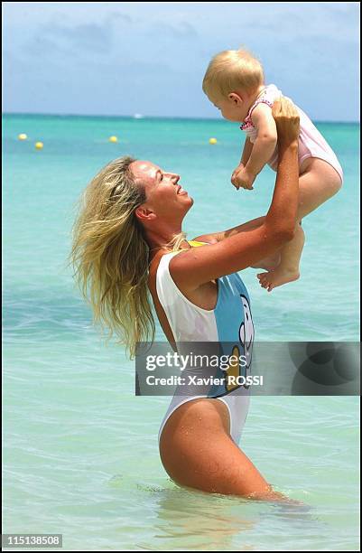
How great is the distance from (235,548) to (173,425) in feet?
1.59

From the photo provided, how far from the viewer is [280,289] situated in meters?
18.1

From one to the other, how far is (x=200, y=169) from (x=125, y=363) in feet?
122

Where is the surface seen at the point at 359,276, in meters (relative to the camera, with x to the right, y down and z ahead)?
(1.80, 0.00, 19.94)

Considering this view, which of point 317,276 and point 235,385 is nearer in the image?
point 235,385

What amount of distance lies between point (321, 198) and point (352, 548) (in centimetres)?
127

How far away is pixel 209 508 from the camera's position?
23.4 feet

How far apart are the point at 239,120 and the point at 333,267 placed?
45.9 ft

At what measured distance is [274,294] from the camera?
57.6ft

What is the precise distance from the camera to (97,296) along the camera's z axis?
24.1 ft

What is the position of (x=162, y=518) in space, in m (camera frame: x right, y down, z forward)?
(-0.07, 0.91, 7.45)

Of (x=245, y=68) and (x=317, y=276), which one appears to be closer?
(x=245, y=68)

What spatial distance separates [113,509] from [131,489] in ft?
1.69

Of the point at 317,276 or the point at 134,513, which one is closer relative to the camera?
the point at 134,513

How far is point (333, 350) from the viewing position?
14.1 m

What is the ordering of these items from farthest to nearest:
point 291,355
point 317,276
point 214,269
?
1. point 317,276
2. point 291,355
3. point 214,269

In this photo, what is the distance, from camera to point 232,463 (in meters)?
6.84

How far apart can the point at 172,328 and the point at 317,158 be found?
0.80 meters

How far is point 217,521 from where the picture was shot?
713cm

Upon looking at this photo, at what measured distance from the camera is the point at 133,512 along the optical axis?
7.64 meters

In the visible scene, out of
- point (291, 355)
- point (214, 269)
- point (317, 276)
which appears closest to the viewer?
point (214, 269)

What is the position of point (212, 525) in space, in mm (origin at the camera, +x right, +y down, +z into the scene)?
(114, 896, 7120)

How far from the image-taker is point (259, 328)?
1488cm
